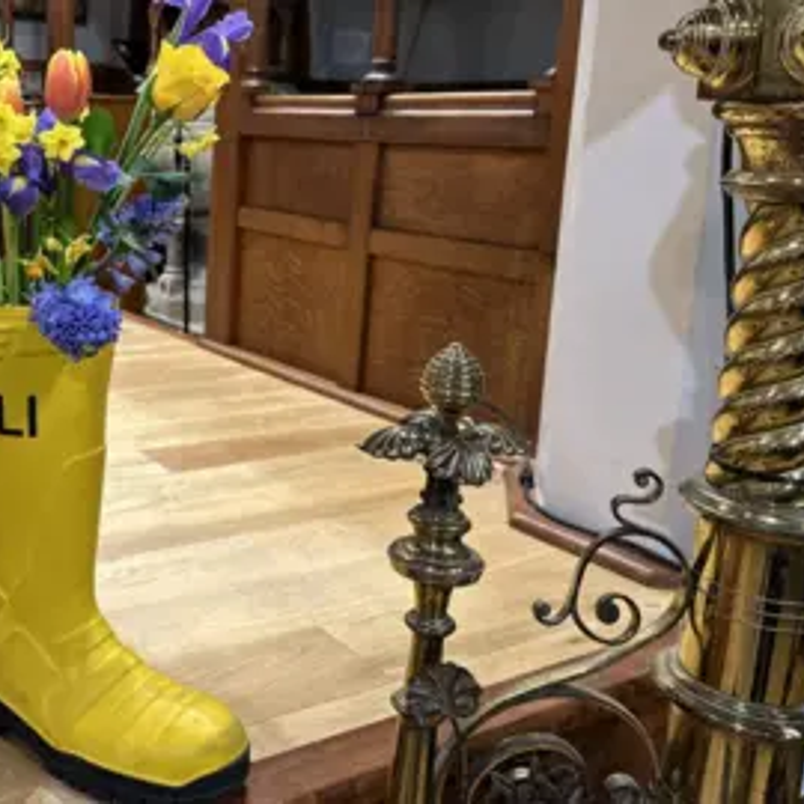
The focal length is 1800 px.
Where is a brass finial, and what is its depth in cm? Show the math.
Pixel: (448, 424)
Edge pixels: (436, 474), (466, 349)
Size in pixels = sqrt((466 - 436)^2 + (474 - 349)^2) = 129 px
Physical size ≈ 9.3 cm
Depth = focal length * physical size / size in pixels = 1800 * 9.3 / 129 = 129.8 cm
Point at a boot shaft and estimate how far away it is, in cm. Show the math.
Pixel: (19, 466)
Edge pixels: (1, 308), (37, 623)
Size in pixels = sqrt((37 - 1)^2 + (623 - 308)^2) = 317 px
Physical size ≈ 25.2 cm
Depth = focal length * physical size / size in pixels = 1800 * 25.2 / 317 = 143.1 cm
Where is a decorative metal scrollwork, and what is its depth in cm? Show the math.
Pixel: (617, 600)
Edge pixels: (585, 632), (662, 480)
Size in pixels = sqrt((662 - 585)^2 + (632 - 480)^2) = 170 px
Physical size ≈ 12.3 cm
Depth = focal length * physical size / size in pixels = 1800 * 12.3 / 170 = 130.2 cm
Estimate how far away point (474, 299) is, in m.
2.022
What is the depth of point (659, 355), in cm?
168.9
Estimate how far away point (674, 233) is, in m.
1.668
